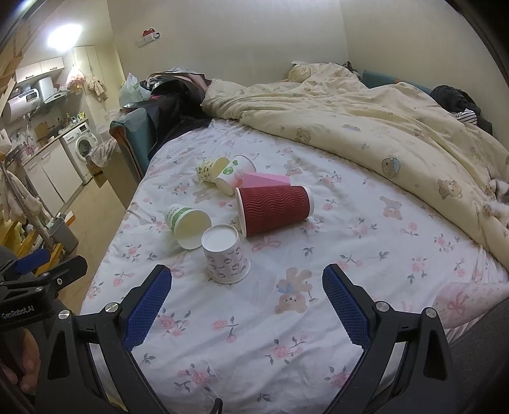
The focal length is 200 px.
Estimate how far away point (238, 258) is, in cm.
27.2
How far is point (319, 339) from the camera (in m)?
0.19
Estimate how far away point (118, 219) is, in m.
1.26
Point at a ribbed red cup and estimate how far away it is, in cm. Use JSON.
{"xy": [275, 209], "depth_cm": 31.7}
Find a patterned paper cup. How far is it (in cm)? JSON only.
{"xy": [226, 255], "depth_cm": 25.8}
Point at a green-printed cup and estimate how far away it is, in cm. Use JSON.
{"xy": [188, 224], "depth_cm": 32.4}
